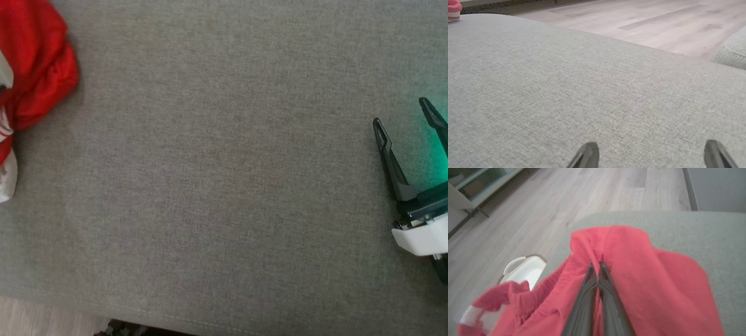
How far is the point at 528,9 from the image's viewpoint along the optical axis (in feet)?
7.68

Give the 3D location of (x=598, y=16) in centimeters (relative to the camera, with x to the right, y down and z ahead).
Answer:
(2.6, -50.4, 212.5)

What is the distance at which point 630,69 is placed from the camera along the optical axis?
0.760 ft

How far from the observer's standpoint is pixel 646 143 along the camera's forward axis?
0.436 feet

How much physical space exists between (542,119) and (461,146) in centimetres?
4.3

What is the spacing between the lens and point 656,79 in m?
0.21

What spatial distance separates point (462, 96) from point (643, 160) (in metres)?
0.14

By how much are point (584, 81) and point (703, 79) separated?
9.8 cm

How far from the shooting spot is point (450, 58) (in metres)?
0.27

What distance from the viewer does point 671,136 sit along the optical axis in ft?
0.45

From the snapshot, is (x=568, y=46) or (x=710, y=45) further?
(x=710, y=45)

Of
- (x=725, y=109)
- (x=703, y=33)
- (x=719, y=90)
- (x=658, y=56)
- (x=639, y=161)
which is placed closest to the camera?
(x=639, y=161)

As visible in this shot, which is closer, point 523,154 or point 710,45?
point 523,154

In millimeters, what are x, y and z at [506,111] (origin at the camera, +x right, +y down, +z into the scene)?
(-56, 18, 175)

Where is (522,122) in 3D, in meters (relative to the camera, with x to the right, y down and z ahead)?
(-0.043, 0.023, 0.162)

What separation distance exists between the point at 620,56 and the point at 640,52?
0.03 meters

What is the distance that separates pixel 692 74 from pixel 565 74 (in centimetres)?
10.6

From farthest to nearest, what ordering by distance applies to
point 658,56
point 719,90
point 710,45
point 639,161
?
point 710,45
point 658,56
point 719,90
point 639,161

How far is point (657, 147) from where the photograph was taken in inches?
5.07

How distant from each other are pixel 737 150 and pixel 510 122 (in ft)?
0.42

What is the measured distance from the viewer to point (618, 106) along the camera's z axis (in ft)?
0.56

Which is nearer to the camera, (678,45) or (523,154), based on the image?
(523,154)

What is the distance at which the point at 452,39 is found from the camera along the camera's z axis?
33.7 centimetres
